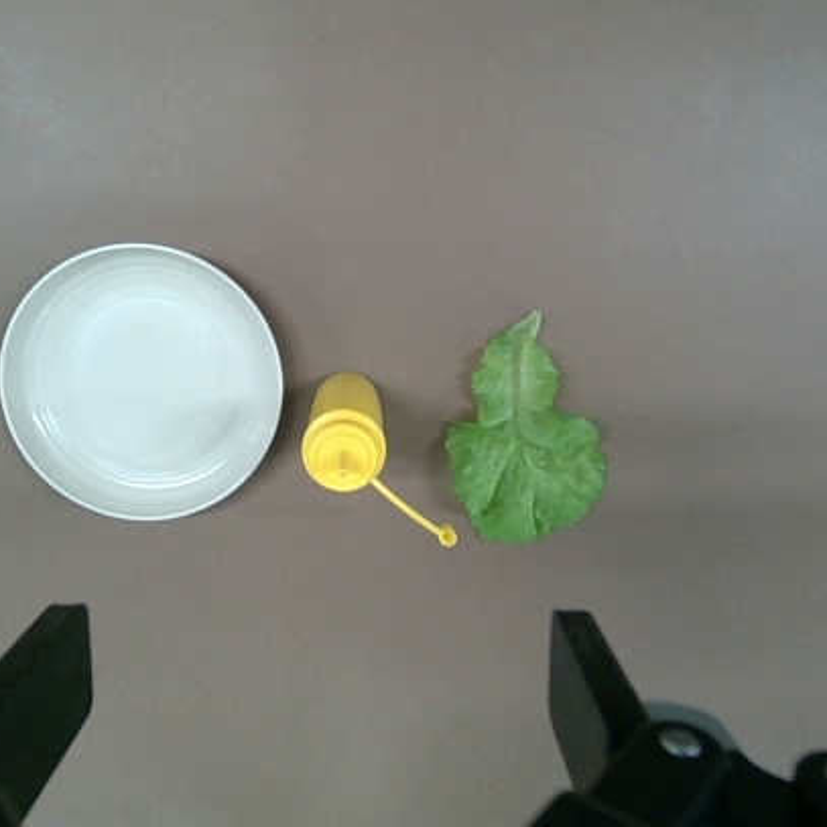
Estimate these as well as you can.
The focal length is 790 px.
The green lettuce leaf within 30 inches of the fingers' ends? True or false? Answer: true
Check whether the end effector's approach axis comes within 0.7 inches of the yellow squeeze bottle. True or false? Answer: false
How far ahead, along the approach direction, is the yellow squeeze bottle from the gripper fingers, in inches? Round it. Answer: around 11 inches
